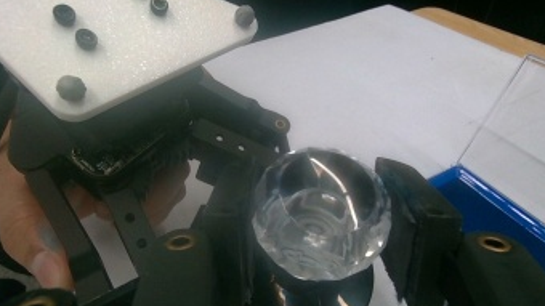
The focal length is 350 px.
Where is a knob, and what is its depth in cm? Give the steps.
Pixel: (321, 212)
Edges: (252, 214), (390, 214)
Span in pixels = 390 − 252 = 138 px
Physical span ≈ 3.4 cm
Distance from the camera = focal length × physical span ÷ span in pixels = 350 × 3.4 ÷ 138 = 8.6 cm
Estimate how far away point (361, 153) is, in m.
0.293
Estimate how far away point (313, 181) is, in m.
0.088
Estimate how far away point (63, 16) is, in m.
0.084
